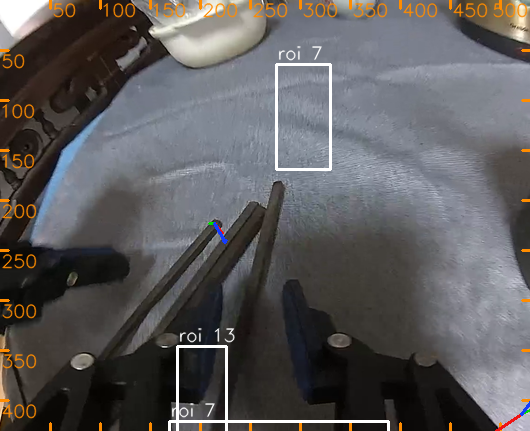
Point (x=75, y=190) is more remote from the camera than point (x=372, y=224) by 12.3 cm.
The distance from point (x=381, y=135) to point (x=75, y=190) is 31.7 cm.
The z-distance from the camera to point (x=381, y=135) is 19.1 cm.
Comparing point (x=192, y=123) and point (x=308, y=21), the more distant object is point (x=308, y=21).
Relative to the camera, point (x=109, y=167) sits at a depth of 27.8 cm.
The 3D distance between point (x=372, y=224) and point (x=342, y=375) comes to 10.1 cm.
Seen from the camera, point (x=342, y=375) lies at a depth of 6.9 cm.
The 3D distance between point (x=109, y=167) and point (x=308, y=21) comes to 36.6 cm.
